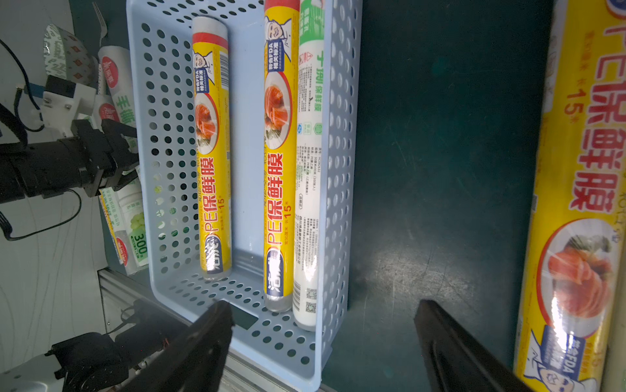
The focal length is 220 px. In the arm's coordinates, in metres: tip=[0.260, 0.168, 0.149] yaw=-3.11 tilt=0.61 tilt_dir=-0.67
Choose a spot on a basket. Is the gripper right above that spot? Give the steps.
Basket: at (290, 351)
Where the gripper would land: (389, 237)
Error right in the picture: about -0.075 m
Error up in the picture: about -0.097 m
Picture right, in the arm's axes = (cos(yaw), sin(yaw)) = (cos(-3.11), sin(-3.11)) = (-1.000, -0.032)
Picture up, in the arm's axes = (-sin(yaw), cos(yaw)) = (0.032, -1.000)
Move = error right * picture right + error up * picture up = -0.075 * (-1.000, -0.032) + (-0.097) * (0.032, -1.000) = (0.072, 0.099) m
New position = tip + move = (0.260, 0.168) + (0.072, 0.099) = (0.332, 0.267) m
Distance to move = sqrt(0.072^2 + 0.099^2) = 0.122 m
Lined up (within 0.02 m)? 0.122 >= 0.02, so no
